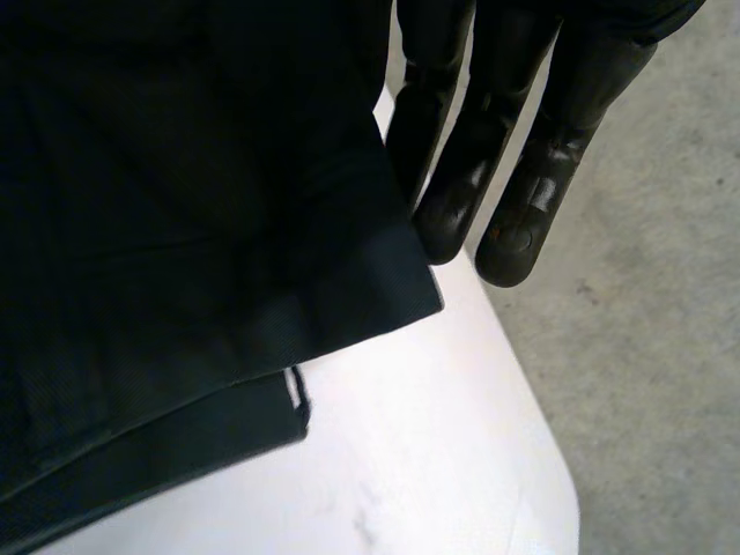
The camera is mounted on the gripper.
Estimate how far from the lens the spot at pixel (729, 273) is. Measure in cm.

45.5

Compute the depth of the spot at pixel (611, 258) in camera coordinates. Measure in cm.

50.1

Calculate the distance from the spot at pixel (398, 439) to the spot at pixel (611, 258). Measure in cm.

35.7

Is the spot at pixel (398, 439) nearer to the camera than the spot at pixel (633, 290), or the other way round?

spot at pixel (398, 439)

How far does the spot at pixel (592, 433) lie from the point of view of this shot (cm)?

54.4

